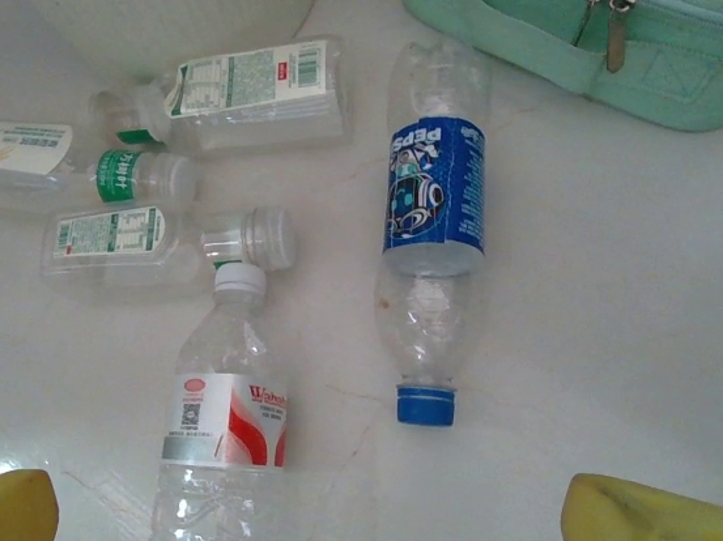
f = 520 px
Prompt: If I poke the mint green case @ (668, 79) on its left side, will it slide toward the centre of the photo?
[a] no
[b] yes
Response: a

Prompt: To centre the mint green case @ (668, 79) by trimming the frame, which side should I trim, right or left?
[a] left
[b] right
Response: a

